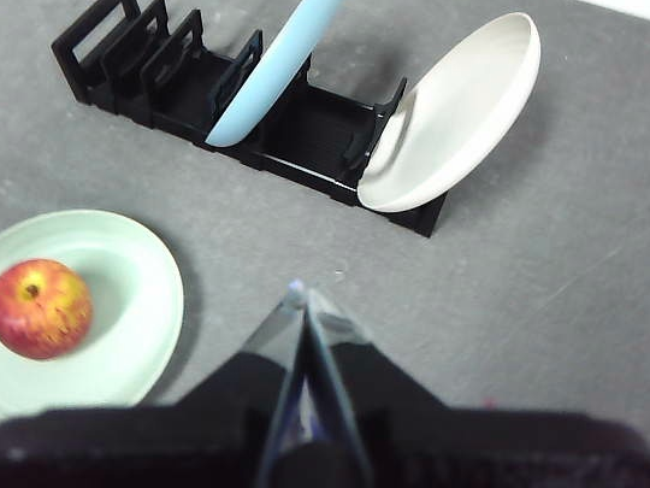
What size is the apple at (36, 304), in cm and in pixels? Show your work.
Physical span ≈ 7.6 cm
Endpoints: (8, 269), (72, 349)
Span in the image = √((72 - 8)² + (349 - 269)²) = 102 px
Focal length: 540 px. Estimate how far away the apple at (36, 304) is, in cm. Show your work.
Depth = focal length · physical span / span in the image = 540 · 7.6 / 102 = 40.2 cm
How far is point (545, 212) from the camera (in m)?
0.524
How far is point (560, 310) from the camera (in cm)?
47.0
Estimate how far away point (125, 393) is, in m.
0.413
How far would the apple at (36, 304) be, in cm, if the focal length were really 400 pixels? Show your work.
Depth = focal length · physical span / span in the image = 400 · 7.6 / 102 = 29.8 cm
